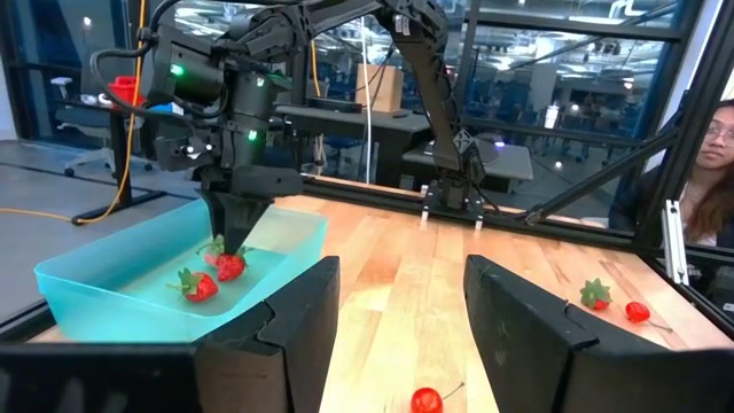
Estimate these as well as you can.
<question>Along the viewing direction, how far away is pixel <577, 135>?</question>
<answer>Close to 3313 millimeters.</answer>
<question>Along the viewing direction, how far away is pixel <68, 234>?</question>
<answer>Close to 2520 millimeters.</answer>
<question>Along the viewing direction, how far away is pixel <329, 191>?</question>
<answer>Close to 842 millimeters.</answer>
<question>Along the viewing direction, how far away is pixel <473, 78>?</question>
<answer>Close to 3394 millimeters.</answer>
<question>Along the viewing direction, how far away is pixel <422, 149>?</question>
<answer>Close to 1154 millimeters.</answer>
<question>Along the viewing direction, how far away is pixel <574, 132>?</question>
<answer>Close to 3311 millimeters.</answer>
